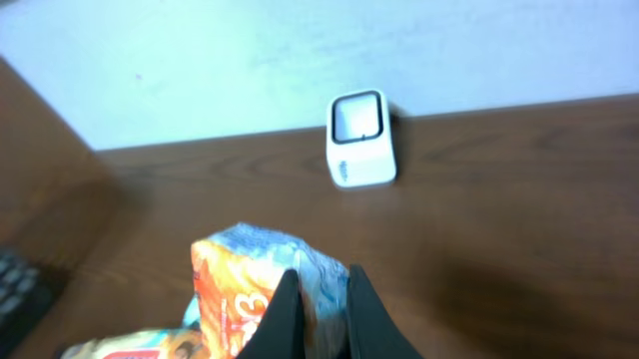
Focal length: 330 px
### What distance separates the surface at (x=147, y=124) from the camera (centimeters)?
~74 centimeters

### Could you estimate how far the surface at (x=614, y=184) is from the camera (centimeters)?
~34 centimeters

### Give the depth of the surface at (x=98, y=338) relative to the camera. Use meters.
~0.41 meters

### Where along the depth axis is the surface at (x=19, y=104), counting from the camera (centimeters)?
~76 centimeters

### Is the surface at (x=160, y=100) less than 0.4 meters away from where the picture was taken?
no

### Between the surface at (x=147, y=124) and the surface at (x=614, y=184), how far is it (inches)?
~32 inches

